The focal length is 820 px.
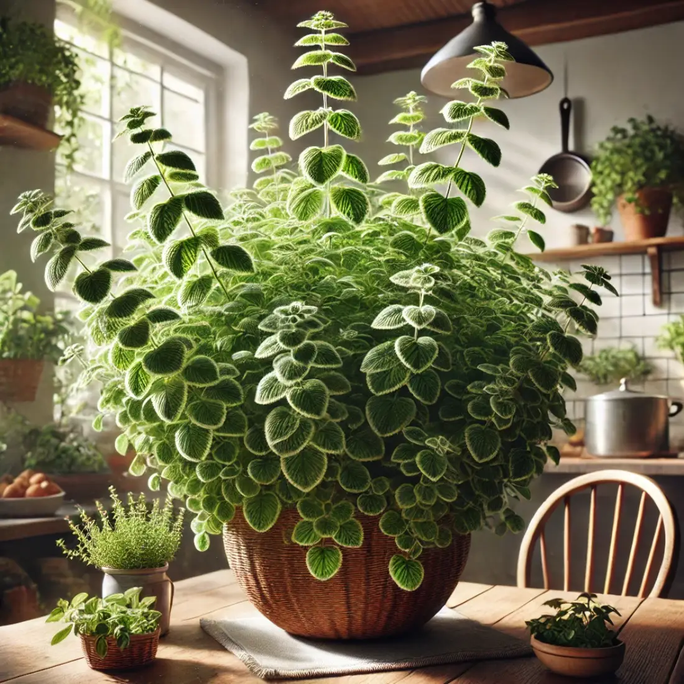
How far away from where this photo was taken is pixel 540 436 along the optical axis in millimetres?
947

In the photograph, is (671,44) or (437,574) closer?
(437,574)

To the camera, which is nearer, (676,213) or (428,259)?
(428,259)

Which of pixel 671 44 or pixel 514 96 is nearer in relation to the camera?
pixel 514 96

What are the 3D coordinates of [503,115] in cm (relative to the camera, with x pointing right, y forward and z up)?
(18, 90, 25)

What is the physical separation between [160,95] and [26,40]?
679mm

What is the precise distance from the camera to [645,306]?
11.1 feet

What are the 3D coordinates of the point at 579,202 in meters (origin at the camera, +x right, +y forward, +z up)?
(1.00, 3.44, 0.59)

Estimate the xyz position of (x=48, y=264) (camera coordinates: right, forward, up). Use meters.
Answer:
(-0.33, 0.91, 0.09)

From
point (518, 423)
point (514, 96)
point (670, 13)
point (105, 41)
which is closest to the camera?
point (518, 423)

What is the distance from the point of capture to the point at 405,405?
844 mm

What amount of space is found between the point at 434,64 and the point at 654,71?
1816 millimetres

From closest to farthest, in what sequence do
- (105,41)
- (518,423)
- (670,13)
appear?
(518,423), (105,41), (670,13)

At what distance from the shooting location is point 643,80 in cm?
338

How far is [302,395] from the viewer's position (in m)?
0.79

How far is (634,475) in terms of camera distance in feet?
5.60

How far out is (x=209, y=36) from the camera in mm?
2914

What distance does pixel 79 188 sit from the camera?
7.59 feet

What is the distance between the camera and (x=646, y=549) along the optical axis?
3.21 metres

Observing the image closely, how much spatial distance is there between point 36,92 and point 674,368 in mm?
2581

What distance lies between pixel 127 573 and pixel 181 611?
0.77 ft

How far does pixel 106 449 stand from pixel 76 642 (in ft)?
4.25

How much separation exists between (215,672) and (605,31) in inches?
128
